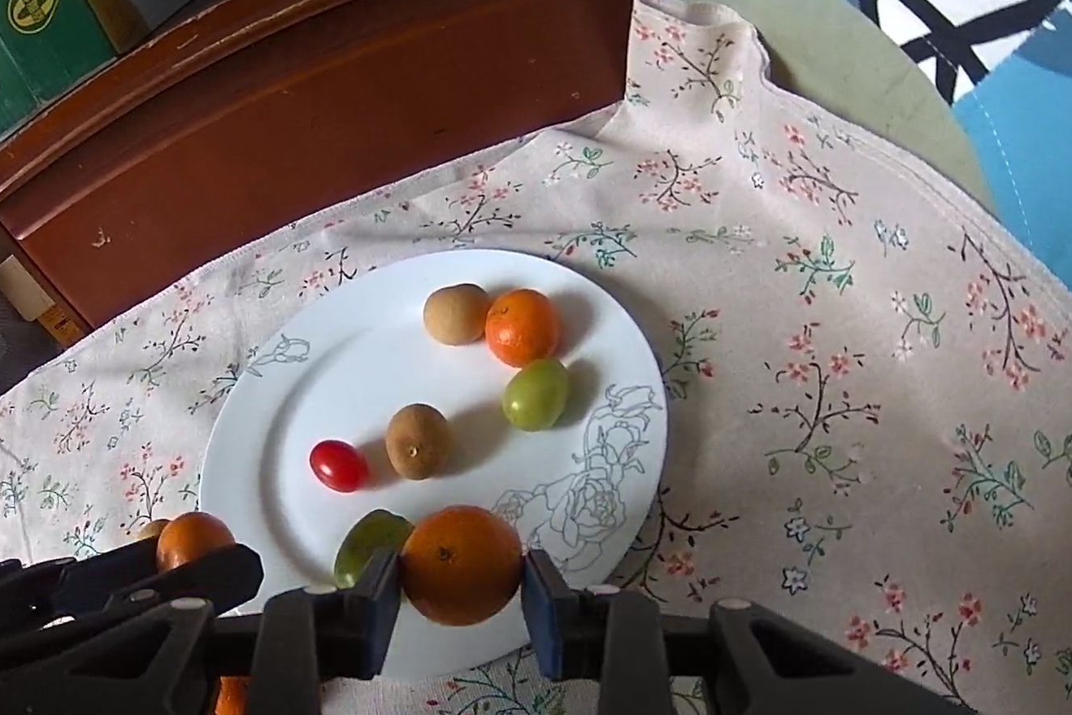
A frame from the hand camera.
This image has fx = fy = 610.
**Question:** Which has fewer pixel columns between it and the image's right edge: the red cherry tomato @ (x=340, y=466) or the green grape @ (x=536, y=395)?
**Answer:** The green grape.

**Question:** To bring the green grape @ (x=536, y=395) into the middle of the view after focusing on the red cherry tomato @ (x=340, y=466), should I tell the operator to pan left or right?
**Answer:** Right.

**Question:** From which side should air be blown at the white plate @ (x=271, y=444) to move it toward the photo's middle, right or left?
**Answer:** Left.

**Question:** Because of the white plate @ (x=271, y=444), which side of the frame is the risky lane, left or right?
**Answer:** Left.

